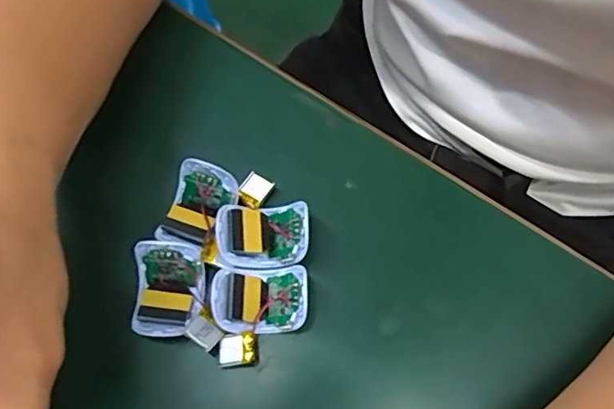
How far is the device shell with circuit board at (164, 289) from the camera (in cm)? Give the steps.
Endpoints: (168, 240), (168, 338)
Real size ~ 4.4 cm
Size in the image = 338 - 240 = 98 px
Focal length ~ 550 px
Distance from the camera = focal length * real size / size in the image = 550 * 4.4 / 98 = 24.7 cm
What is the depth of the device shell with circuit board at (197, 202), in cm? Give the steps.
Endpoints: (214, 165), (186, 241)
Real size ~ 3.8 cm
Size in the image = sqrt((214 - 186)**2 + (241 - 165)**2) = 81 px
Distance from the camera = focal length * real size / size in the image = 550 * 3.8 / 81 = 25.8 cm
